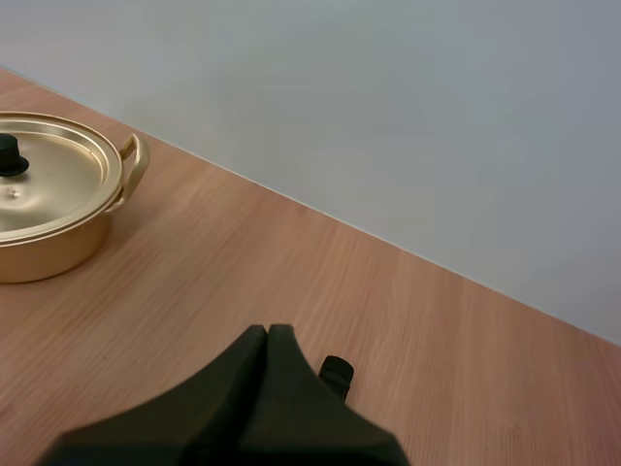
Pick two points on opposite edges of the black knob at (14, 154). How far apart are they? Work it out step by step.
Real size: about 2.9 cm
Endpoints: (14, 137), (14, 175)
Size in pixels = 175 - 137 = 38 px
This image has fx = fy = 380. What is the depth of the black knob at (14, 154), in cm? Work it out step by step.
Depth = focal length * real size / size in pixels = 380 * 2.9 / 38 = 29.0 cm
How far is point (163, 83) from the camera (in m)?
0.438
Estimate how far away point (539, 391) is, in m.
0.369
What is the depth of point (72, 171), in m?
0.324
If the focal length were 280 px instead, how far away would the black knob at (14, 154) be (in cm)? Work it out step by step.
Depth = focal length * real size / size in pixels = 280 * 2.9 / 38 = 21.4 cm
